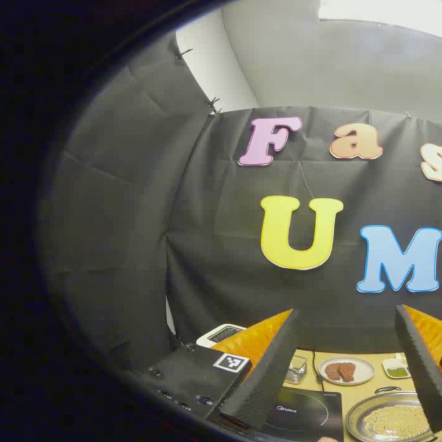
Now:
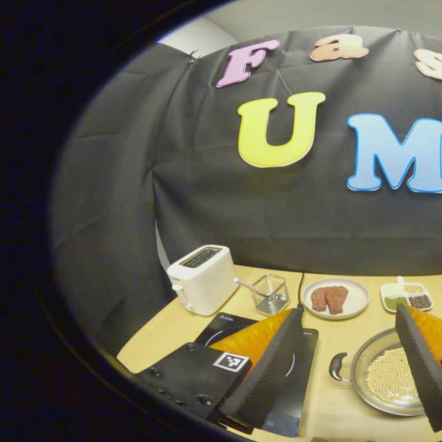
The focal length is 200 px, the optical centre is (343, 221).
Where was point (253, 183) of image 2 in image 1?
[273, 277]
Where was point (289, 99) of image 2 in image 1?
[311, 203]
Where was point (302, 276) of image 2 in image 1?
[314, 354]
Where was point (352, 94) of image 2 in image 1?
[365, 201]
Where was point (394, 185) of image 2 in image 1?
[396, 287]
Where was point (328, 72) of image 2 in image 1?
[346, 174]
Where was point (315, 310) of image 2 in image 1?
[331, 379]
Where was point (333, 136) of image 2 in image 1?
[347, 245]
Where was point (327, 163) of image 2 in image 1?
[341, 267]
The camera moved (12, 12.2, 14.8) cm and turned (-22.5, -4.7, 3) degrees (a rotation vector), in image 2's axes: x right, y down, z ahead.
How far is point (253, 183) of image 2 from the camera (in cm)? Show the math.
In image 1: (273, 277)
Lens distortion: too large to triangulate
Depth by eye ≈ 68.3 cm
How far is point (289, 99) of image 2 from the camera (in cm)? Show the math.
In image 1: (311, 203)
Lens distortion: too large to triangulate
Depth by eye ≈ 61.0 cm
